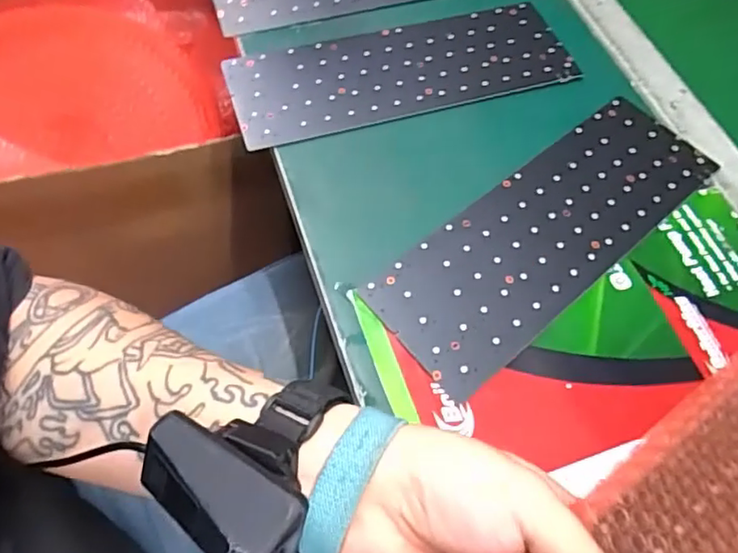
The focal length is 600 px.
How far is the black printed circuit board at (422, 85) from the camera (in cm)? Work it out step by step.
Edge pixels: (234, 113), (565, 47)
Real size ≈ 27.5 cm
Size in the image = √((565 - 234)² + (113 - 47)²) = 338 px
Depth = focal length × real size / size in the image = 600 × 27.5 / 338 = 48.8 cm
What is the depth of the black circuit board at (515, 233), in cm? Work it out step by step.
Edge pixels: (406, 349), (667, 128)
Real size ≈ 23.8 cm
Size in the image = √((667 - 406)² + (349 - 128)²) = 342 px
Depth = focal length × real size / size in the image = 600 × 23.8 / 342 = 41.8 cm
